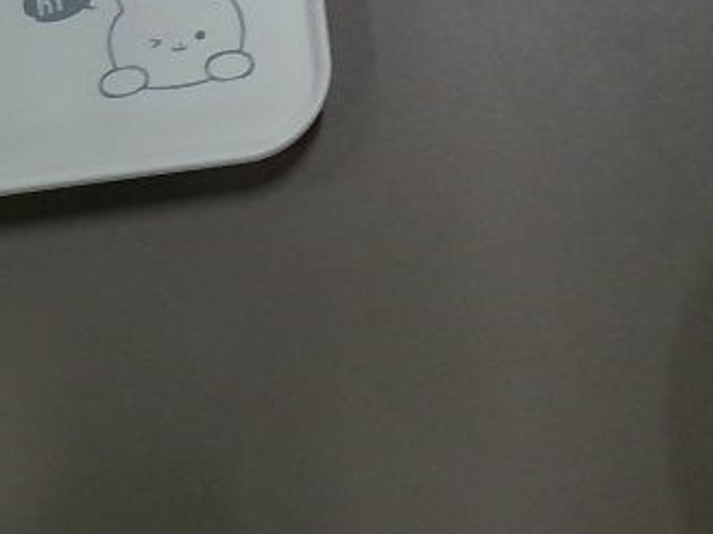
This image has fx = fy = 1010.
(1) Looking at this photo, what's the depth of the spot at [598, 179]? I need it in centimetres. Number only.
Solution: 36.8
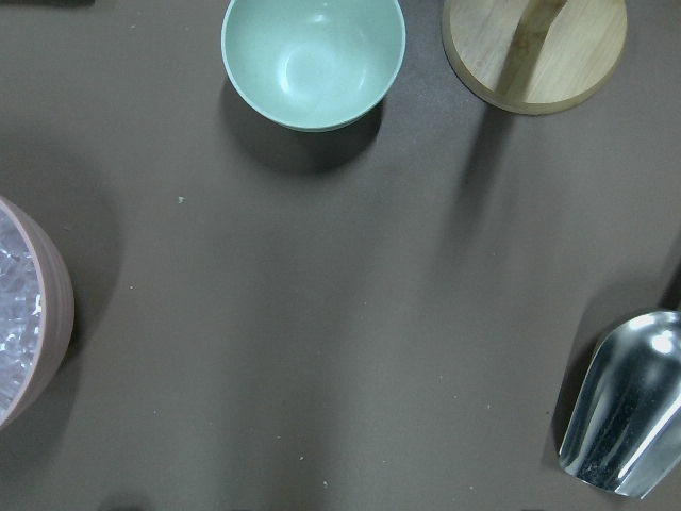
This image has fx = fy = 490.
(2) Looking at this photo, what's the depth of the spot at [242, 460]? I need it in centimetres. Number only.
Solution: 38.9
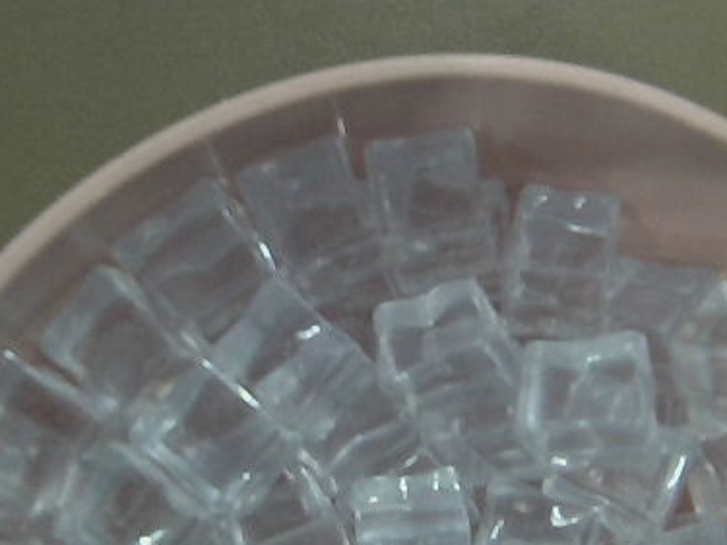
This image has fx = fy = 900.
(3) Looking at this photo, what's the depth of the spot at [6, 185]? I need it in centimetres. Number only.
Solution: 22.1
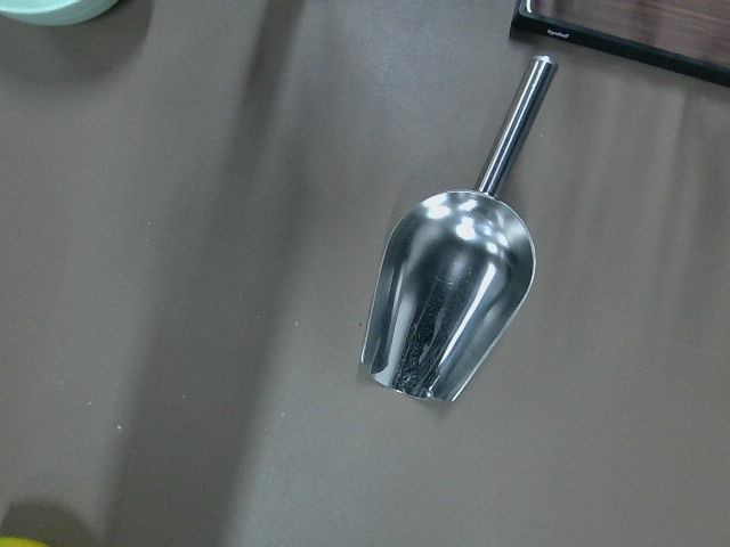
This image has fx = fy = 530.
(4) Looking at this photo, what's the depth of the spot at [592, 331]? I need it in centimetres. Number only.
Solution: 38.1
